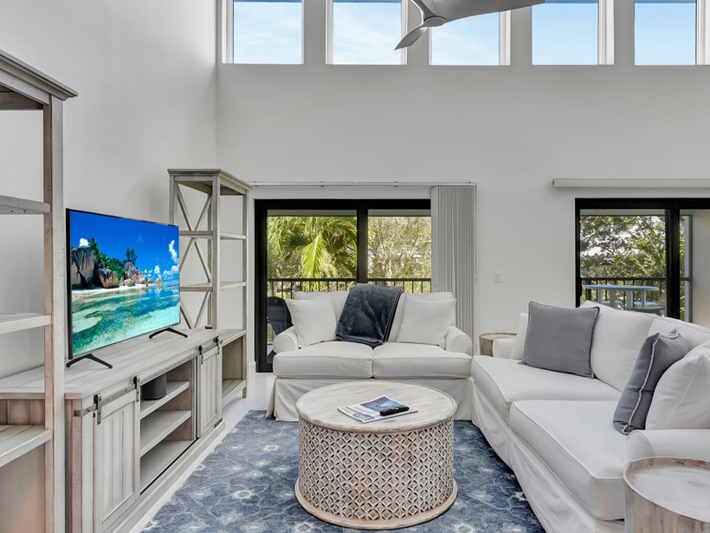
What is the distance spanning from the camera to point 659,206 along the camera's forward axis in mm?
4588

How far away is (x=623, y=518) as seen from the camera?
1567 millimetres

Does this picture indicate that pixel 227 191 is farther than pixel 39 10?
Yes

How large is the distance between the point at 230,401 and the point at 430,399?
2124 millimetres

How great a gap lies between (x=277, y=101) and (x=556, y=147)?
2871 millimetres

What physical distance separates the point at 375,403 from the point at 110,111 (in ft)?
7.67

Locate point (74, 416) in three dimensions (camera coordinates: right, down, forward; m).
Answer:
(-1.02, 0.55, 1.82)

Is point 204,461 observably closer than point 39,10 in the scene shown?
No

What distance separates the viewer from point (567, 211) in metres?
4.61

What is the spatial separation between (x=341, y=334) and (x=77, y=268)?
211 cm

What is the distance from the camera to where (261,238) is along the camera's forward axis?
4.86 m

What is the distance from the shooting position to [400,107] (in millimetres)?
4677

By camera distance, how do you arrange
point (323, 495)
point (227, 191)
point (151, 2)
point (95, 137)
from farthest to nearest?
point (227, 191)
point (151, 2)
point (95, 137)
point (323, 495)

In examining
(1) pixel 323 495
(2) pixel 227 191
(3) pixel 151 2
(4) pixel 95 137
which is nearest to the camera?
(1) pixel 323 495

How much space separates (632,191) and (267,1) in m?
4.26

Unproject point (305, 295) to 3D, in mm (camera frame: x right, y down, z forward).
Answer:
(-419, 241, 4100)

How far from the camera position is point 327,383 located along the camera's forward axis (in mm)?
3440

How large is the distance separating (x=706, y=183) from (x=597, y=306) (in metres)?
2.58

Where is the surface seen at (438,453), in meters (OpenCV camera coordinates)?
(0.39, 0.86, 2.17)

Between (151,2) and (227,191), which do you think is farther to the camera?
(227,191)

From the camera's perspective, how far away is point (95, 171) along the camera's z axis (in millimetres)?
2793

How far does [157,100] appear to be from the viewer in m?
3.55

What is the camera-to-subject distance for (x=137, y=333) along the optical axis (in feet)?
8.90
